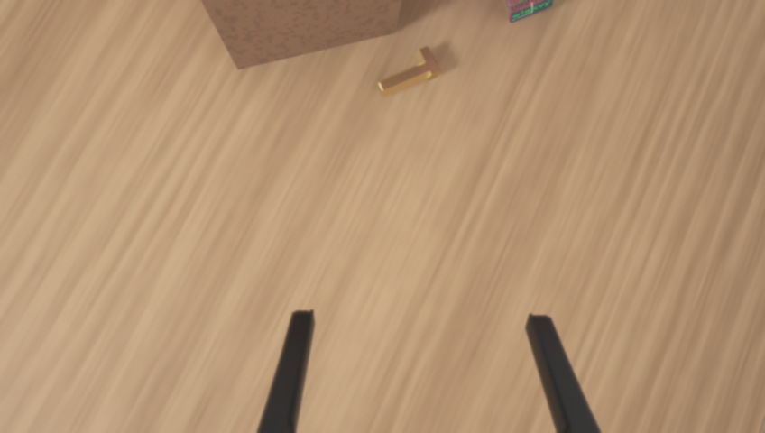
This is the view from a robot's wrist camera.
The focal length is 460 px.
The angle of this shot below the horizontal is 82°.
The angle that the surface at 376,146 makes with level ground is 0°.
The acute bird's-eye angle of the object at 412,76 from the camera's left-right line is 25°.
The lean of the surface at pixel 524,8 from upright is 0°.
